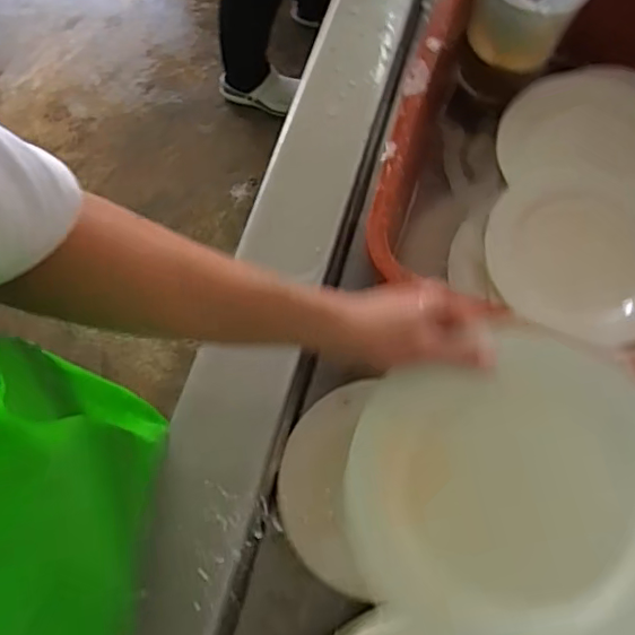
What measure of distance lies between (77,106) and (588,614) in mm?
1638

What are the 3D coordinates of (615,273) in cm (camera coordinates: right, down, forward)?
(36.2, -5.5, 76.8)

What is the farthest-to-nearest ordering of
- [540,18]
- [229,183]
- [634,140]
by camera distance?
1. [229,183]
2. [634,140]
3. [540,18]

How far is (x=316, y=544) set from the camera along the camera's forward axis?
0.737 meters

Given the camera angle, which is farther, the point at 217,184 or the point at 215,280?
the point at 217,184

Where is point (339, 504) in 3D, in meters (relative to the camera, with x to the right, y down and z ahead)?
(0.025, 0.214, 0.746)

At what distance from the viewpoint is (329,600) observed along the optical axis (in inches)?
28.21

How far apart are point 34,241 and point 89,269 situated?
9.6cm

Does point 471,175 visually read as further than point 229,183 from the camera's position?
No

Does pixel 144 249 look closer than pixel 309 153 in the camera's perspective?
Yes

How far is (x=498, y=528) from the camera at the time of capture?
0.576m

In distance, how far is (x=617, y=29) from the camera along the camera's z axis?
813 millimetres

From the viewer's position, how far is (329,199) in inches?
28.40

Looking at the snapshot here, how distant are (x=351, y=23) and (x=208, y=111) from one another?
0.894m

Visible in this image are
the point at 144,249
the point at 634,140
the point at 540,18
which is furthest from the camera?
the point at 634,140

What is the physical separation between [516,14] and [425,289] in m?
0.469

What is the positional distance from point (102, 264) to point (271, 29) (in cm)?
138.5

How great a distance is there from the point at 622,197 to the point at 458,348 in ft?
1.522

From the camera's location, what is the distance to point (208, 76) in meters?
1.678

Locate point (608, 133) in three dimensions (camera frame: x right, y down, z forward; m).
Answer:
(0.386, -0.245, 0.822)

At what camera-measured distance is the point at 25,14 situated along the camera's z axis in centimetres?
176.3

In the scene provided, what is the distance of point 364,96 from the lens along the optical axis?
750 millimetres

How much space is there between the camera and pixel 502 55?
0.799 meters
